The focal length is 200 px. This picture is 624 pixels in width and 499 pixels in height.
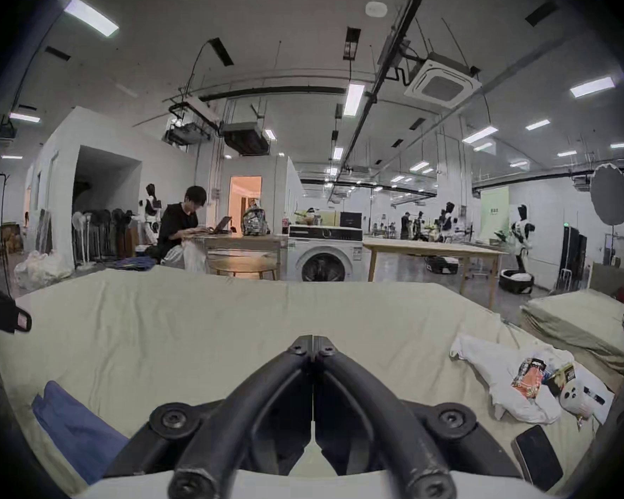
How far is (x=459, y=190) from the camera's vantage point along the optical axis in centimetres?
527.6

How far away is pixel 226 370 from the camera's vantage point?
349 mm

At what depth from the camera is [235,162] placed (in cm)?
622.4

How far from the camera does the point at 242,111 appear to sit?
5.928 meters

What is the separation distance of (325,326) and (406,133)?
9.388 m

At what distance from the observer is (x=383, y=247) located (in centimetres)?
154.1

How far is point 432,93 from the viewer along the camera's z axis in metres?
2.282

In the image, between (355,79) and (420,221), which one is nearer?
(355,79)

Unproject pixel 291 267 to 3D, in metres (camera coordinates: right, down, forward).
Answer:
(-0.165, 0.140, 1.578)

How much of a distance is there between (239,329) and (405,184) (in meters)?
8.896

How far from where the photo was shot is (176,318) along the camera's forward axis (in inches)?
19.95

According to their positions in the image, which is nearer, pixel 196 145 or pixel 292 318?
pixel 292 318

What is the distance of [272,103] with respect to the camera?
5714mm

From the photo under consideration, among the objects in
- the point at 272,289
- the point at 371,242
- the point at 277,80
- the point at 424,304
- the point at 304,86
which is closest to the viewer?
the point at 424,304

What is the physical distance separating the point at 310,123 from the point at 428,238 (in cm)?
628.3

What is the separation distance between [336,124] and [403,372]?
8665mm

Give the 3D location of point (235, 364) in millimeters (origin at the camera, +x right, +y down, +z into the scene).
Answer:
(-168, 251, 372)

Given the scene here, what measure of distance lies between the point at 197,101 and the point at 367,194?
22.608 feet

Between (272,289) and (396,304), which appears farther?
(272,289)

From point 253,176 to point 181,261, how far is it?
537.8 cm

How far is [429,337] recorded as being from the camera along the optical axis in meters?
0.481

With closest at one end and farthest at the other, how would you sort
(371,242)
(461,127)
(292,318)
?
(292,318), (371,242), (461,127)

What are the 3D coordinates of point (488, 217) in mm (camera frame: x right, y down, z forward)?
(4377, -789, 3685)
